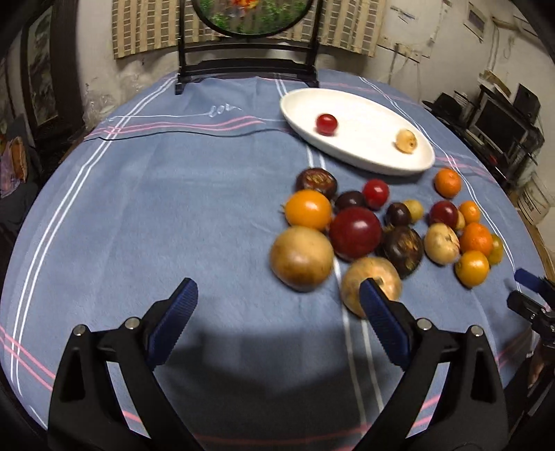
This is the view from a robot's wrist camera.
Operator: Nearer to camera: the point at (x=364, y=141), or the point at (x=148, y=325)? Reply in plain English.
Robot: Looks like the point at (x=148, y=325).
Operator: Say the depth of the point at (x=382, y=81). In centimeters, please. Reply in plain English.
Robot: Approximately 98.7 cm.
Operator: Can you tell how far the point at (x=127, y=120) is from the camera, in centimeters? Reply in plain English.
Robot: I'd say 27.6 cm.
